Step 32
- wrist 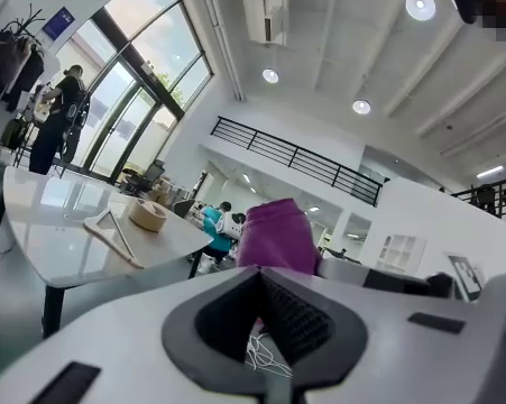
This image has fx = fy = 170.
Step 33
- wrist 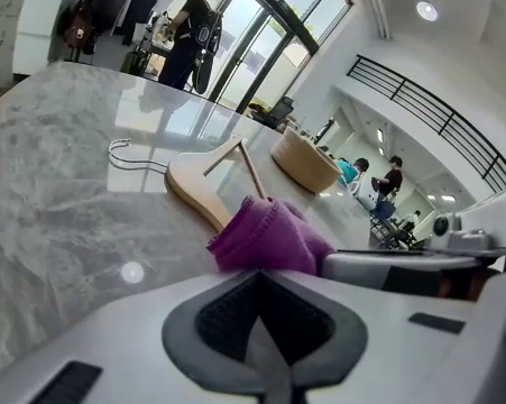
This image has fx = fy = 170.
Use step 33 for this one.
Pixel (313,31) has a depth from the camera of two hundred ninety centimetres.
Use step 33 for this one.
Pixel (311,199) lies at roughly forty-one centimetres from the camera.
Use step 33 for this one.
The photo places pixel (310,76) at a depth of three hundred fifty-six centimetres.
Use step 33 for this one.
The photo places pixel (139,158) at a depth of eighteen centimetres.
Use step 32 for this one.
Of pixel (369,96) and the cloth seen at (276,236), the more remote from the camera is pixel (369,96).
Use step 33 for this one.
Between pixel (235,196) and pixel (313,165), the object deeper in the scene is pixel (313,165).
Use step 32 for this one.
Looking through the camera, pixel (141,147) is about three hundred ninety-six centimetres away.
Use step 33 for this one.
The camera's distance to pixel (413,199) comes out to five hundred twenty-three centimetres.
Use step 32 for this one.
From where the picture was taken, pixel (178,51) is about three hundred twenty-four centimetres away.
